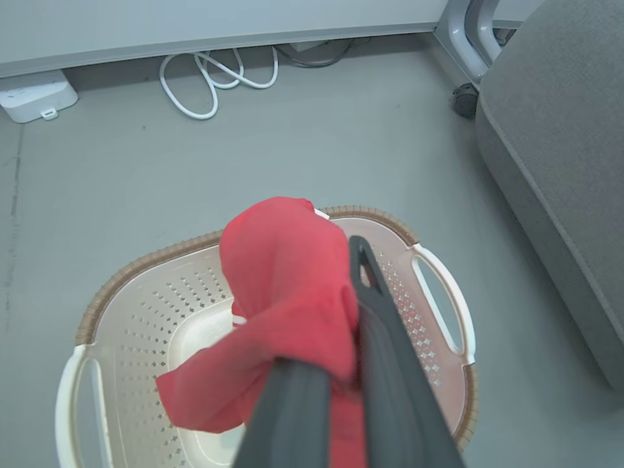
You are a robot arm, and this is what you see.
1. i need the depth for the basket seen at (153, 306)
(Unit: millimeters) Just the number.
314
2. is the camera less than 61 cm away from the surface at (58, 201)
Yes
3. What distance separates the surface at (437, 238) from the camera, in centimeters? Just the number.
48.0
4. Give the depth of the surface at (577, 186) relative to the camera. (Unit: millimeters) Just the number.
324
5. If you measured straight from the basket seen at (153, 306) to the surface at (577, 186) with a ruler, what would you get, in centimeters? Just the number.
47.0
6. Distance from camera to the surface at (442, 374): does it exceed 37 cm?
No
